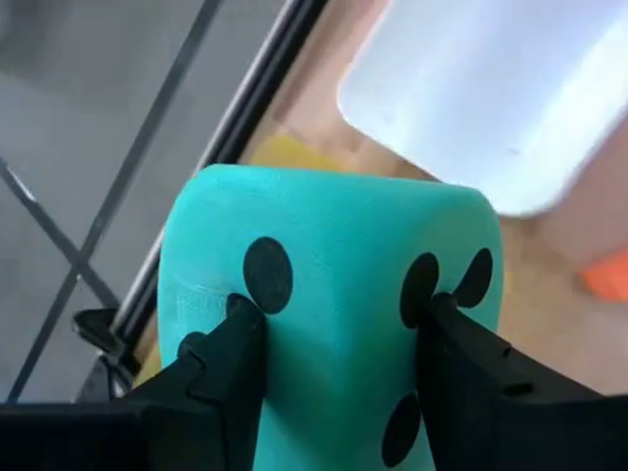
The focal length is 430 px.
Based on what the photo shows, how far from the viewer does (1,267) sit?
199.6 centimetres

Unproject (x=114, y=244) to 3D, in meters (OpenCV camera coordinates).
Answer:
(-0.797, 0.034, 1.648)

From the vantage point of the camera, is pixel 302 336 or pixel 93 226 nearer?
pixel 302 336

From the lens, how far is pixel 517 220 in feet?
0.944

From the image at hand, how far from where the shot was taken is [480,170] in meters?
0.283

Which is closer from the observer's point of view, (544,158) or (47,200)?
(544,158)

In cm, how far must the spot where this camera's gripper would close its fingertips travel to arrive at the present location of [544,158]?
21.2

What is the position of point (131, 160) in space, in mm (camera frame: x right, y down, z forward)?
(-722, -297, 1638)

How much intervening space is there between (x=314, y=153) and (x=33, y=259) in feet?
6.580

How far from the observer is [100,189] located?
67.31 inches

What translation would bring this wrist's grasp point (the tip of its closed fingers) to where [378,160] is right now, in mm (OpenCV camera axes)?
(45, -79, 225)

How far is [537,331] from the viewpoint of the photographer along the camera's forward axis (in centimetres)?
27.6

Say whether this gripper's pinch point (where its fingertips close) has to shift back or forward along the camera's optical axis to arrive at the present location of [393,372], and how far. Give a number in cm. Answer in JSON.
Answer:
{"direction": "back", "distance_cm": 2.3}

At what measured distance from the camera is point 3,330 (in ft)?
6.406

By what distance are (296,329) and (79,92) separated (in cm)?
211.9

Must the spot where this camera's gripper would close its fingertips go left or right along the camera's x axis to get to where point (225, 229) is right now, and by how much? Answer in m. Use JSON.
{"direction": "left", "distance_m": 0.026}

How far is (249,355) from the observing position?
0.076 meters

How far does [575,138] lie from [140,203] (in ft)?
5.181

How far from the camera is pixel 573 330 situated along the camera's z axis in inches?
10.51

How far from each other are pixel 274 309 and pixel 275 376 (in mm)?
14

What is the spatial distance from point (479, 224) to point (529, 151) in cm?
19.3

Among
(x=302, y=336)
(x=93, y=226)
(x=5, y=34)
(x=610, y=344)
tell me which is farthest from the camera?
(x=5, y=34)

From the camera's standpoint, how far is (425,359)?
0.084m

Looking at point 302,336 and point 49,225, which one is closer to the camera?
point 302,336

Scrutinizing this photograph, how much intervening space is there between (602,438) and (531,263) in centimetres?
26.3

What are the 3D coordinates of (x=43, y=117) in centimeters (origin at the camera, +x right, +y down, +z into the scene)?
(-127.0, -55.6, 192.1)

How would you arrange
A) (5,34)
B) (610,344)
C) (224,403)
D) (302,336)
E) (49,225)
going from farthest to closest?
(5,34) > (49,225) > (610,344) > (302,336) > (224,403)
